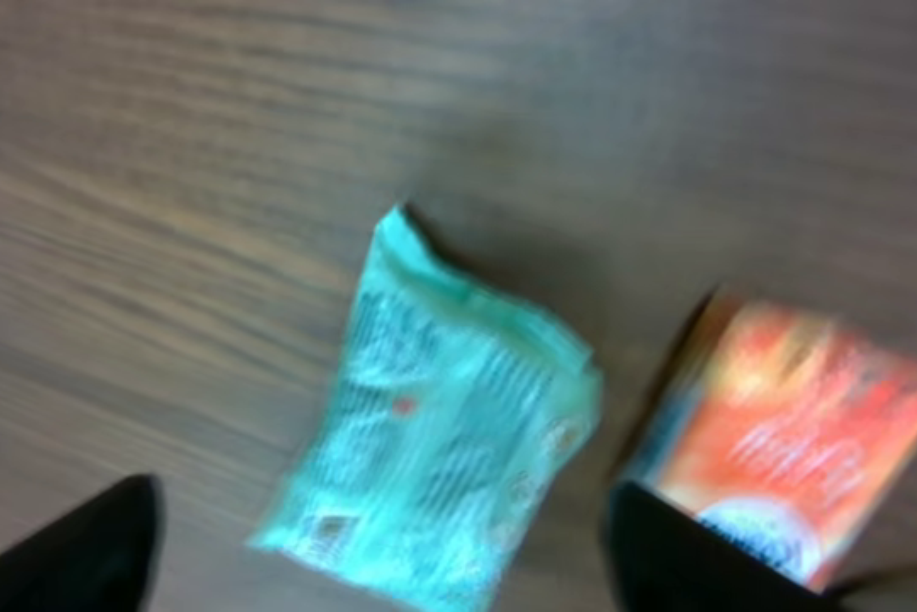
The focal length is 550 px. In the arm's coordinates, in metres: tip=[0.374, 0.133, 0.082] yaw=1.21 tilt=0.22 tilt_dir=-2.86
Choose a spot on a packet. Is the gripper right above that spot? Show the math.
Packet: at (790, 427)
Going straight down, the gripper lands at: (425, 345)
Gap right in the image ≈ 0.097 m
Gap up in the image ≈ -0.008 m
Image right, in the arm's axes = (cos(yaw), sin(yaw)) = (cos(1.21), sin(1.21)) = (0.353, 0.936)
Image up, in the arm's axes = (-sin(yaw), cos(yaw)) = (-0.936, 0.353)
Move = gap right × image right + gap up × image up = 0.097 × (0.353, 0.936) + (-0.008) × (-0.936, 0.353) = (0.042, 0.088) m
Target = tip + move = (0.374, 0.133) + (0.042, 0.088) = (0.416, 0.221) m
Length of the move = √(0.042² + 0.088²) = 0.098 m
Lined up (within 0.02 m)? 0.098 ≥ 0.02, so no
